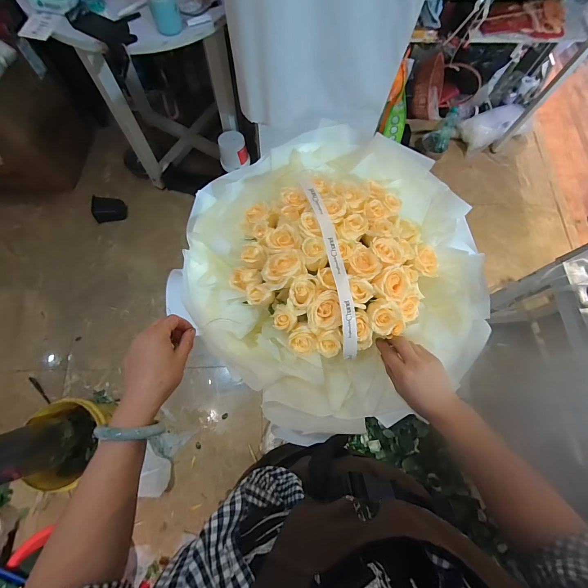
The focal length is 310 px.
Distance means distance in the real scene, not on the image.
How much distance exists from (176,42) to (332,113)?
0.487m

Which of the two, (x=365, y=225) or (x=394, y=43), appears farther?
(x=394, y=43)

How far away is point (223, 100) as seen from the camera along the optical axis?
1.191 metres

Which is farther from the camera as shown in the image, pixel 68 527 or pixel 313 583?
pixel 68 527

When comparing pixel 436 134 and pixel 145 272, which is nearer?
pixel 145 272

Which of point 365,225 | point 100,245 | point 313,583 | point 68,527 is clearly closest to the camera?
point 313,583

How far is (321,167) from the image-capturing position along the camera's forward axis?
1.808 ft

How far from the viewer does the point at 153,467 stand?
108.0 centimetres

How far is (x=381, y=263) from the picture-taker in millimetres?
451

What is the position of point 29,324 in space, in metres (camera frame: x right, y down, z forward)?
(-1.055, 0.121, 1.247)

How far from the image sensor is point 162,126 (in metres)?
1.450

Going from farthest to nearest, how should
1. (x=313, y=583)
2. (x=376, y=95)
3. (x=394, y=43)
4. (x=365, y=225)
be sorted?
(x=376, y=95) → (x=394, y=43) → (x=365, y=225) → (x=313, y=583)

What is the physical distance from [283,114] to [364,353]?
34.22 inches

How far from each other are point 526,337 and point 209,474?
1406 millimetres

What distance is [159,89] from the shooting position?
1.636m

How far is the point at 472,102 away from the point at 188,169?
1520mm

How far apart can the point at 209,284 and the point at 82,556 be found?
343 millimetres

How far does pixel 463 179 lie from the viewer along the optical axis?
1550 mm

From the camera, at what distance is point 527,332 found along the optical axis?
52.77 inches

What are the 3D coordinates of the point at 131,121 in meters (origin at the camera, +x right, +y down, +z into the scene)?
(-0.616, -0.652, 1.183)

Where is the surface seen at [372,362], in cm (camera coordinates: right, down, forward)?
(12.2, 10.5, 48.4)

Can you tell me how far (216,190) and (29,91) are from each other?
129.8 centimetres

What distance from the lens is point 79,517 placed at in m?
0.281
